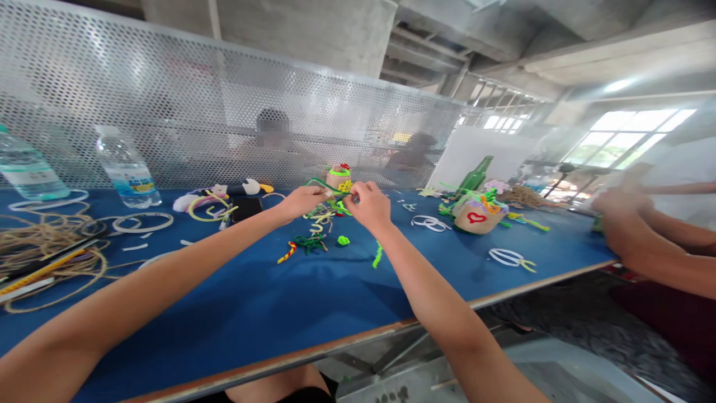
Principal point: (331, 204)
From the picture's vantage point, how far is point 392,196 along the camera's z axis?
799 mm

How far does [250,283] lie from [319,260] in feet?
0.400

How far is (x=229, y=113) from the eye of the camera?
385.4 cm

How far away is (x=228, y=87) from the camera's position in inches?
130.47

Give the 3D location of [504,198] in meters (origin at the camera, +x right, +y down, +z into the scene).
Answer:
(0.939, -0.042, 0.966)

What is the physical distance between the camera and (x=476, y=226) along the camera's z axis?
0.493 m

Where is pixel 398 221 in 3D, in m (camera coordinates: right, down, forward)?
(0.200, 0.069, 0.538)

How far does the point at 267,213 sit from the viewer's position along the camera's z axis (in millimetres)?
248

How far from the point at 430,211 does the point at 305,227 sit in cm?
48.5

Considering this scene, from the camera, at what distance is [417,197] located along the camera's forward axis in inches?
32.35

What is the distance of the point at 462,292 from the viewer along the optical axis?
308 millimetres

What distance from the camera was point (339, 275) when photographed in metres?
0.308

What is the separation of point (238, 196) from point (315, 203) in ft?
1.422

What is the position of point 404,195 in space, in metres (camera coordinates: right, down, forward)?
(0.336, -0.052, 0.825)

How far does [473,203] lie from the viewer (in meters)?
0.501
